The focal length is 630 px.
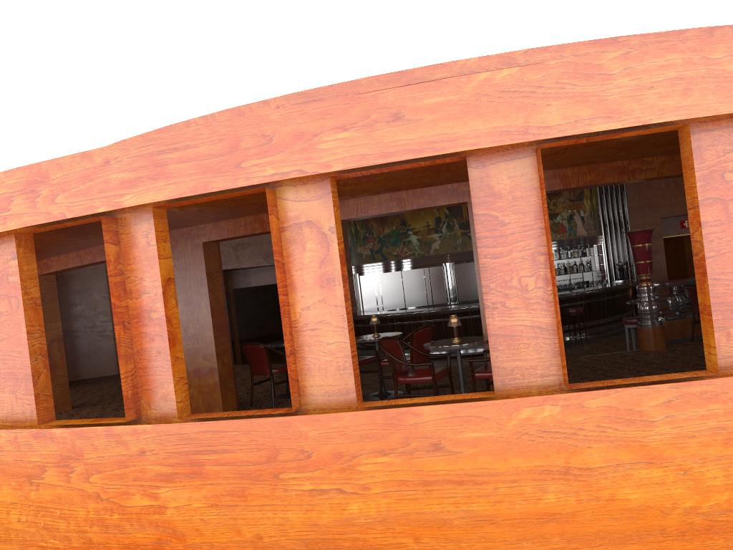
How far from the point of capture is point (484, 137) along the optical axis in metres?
3.68

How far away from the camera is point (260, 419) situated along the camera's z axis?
4.03 metres

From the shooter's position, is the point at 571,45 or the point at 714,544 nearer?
the point at 714,544

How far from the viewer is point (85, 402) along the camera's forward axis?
1022 centimetres

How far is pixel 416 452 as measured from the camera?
3799 mm

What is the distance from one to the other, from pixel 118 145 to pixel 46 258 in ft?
18.1

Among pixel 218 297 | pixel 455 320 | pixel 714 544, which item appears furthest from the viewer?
pixel 218 297

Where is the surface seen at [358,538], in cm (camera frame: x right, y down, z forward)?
(-5, 156, 389)

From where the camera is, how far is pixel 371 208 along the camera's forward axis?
6544mm

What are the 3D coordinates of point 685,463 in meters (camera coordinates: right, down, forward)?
(1.80, 1.01, 3.58)

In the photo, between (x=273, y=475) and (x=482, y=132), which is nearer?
(x=482, y=132)

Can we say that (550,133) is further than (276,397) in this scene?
No

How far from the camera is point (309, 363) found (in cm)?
415

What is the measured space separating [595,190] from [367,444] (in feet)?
44.7

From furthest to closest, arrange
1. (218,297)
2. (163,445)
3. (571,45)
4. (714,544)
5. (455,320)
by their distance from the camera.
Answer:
(218,297) → (571,45) → (455,320) → (163,445) → (714,544)

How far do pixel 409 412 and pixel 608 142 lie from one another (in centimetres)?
282

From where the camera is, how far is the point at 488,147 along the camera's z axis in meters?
3.68

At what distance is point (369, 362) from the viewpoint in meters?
7.69

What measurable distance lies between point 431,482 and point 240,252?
38.7ft

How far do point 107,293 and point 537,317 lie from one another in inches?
484

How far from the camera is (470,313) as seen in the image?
12.9m

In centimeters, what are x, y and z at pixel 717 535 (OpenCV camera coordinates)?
(198, 141, 357)

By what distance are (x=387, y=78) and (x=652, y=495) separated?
466 centimetres
